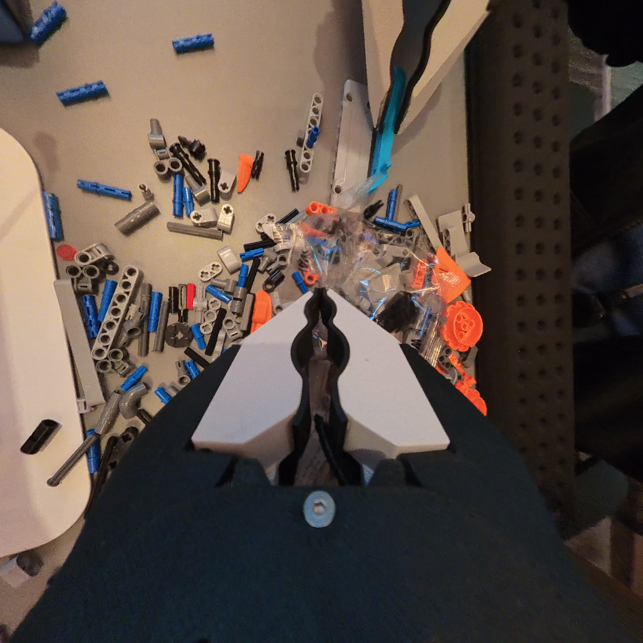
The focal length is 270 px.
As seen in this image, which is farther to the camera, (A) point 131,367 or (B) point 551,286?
(B) point 551,286

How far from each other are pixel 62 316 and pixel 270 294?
111 millimetres

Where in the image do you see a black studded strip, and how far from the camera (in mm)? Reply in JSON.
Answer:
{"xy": [518, 208], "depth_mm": 218}

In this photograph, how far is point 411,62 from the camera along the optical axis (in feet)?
0.68

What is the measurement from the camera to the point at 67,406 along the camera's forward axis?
14.9cm

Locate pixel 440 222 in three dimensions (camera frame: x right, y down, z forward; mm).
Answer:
(96, -79, 217)

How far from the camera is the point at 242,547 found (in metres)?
0.04

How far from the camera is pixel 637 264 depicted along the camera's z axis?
22.4cm

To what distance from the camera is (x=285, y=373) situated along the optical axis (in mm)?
83

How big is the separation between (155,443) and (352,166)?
0.644ft

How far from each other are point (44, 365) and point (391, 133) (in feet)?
0.81

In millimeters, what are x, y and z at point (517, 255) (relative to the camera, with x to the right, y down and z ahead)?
(159, -54, 219)

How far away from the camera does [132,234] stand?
158 mm

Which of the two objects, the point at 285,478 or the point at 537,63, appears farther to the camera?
the point at 537,63

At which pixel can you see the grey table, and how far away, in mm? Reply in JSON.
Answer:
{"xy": [243, 87], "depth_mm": 173}

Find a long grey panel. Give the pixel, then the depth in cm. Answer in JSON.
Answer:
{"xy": [348, 146], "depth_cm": 18.8}

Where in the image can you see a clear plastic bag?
(368, 254)

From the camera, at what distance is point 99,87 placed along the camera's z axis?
0.15 meters

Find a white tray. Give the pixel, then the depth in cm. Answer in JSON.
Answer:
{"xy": [20, 313], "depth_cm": 14.2}

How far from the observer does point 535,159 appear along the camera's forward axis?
222 mm

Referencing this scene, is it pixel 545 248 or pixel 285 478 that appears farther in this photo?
pixel 545 248

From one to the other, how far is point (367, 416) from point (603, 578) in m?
0.72
